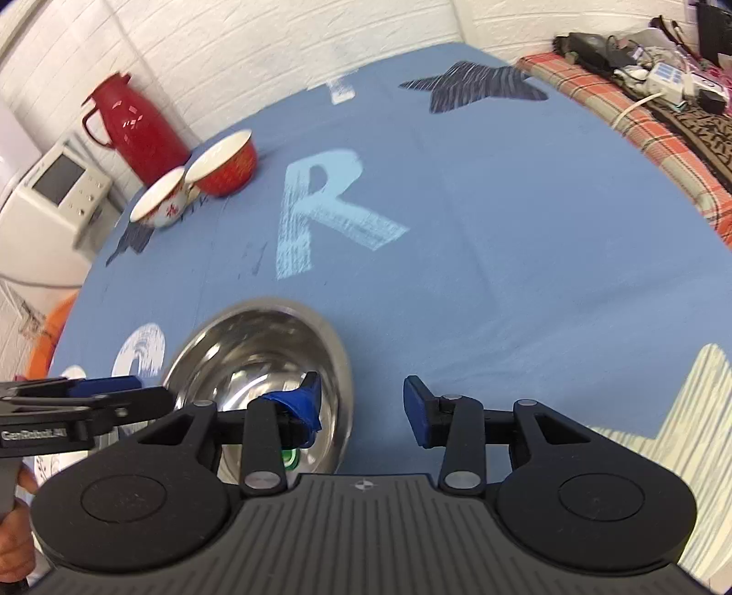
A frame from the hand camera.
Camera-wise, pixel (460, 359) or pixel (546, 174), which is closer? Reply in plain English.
Going with pixel (460, 359).
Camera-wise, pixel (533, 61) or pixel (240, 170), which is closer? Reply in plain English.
Going with pixel (240, 170).
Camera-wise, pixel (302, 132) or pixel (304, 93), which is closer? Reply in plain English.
Going with pixel (302, 132).
